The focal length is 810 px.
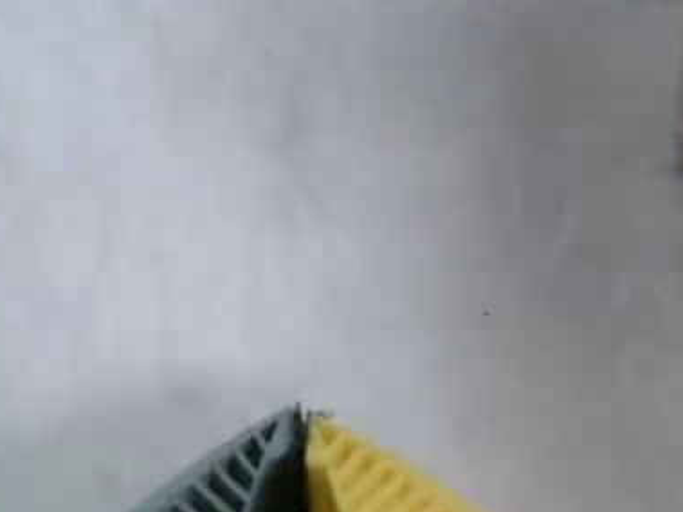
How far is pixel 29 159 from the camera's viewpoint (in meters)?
0.17

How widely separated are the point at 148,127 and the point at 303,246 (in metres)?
0.04

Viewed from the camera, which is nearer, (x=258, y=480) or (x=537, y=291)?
(x=258, y=480)

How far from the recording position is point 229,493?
0.363 ft

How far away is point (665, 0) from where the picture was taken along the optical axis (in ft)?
0.54

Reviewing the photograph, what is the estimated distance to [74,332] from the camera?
158 millimetres

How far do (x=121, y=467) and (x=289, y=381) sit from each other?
0.04m

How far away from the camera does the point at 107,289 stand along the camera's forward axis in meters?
0.16

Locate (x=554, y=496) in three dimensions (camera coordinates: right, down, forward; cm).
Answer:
(3.8, 4.3, 14.4)

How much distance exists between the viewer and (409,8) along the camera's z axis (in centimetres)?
17.0

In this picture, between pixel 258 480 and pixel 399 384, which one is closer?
pixel 258 480

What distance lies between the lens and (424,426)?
0.487 ft

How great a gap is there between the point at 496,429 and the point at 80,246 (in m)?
0.09

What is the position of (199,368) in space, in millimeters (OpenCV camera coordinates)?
(-27, 21, 154)

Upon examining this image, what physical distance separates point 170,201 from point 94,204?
1.5cm

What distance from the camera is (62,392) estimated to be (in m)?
0.15

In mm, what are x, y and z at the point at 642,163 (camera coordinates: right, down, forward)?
(58, -18, 157)

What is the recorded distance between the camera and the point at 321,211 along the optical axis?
6.31 inches

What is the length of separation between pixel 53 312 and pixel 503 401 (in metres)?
0.09

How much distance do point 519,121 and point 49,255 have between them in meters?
0.10
